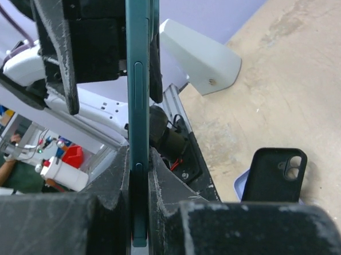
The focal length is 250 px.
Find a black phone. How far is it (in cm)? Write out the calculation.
Location: (275, 176)
Edge pixels: (249, 174), (304, 176)
Apparent size = √((304 - 249)² + (176 - 174)²) = 55 px
Actual size ≈ 7.6 cm
Distance = focal length · actual size / apparent size = 250 · 7.6 / 55 = 34.5 cm
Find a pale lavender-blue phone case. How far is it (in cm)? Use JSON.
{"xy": [238, 187], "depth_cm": 40.7}
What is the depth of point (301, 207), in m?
0.03
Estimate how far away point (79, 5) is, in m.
0.19
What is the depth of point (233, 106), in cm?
52.7
